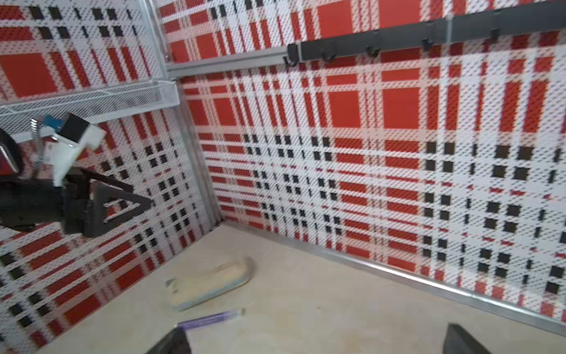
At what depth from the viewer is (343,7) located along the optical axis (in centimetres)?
47.1

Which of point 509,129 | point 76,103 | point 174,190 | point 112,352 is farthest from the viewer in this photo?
point 174,190

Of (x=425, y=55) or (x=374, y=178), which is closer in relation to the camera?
(x=425, y=55)

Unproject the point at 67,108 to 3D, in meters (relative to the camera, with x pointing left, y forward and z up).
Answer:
(0.443, 0.640, 0.132)

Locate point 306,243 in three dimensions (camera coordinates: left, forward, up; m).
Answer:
(-0.073, 0.777, -0.179)

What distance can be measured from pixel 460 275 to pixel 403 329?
186 millimetres

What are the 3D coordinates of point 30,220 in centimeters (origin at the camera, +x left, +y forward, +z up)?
(31.9, 39.2, -5.4)

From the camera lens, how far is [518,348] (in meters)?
0.38

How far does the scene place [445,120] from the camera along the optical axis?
1.440 feet

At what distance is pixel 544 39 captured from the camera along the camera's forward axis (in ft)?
1.05

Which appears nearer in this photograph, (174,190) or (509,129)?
(509,129)

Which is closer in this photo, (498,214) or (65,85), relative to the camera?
(498,214)

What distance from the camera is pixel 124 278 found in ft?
2.63

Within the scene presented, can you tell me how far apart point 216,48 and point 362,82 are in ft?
1.25

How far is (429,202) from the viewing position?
0.52 m

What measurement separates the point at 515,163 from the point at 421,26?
0.826ft

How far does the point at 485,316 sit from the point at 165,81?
2.831ft

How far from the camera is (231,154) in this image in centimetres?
82.9

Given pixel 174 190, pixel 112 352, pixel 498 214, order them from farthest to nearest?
pixel 174 190, pixel 112 352, pixel 498 214

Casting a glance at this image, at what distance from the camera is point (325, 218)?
28.01 inches

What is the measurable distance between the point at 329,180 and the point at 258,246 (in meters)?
0.28

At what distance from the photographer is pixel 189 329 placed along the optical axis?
0.57 m

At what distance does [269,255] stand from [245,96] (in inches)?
15.21
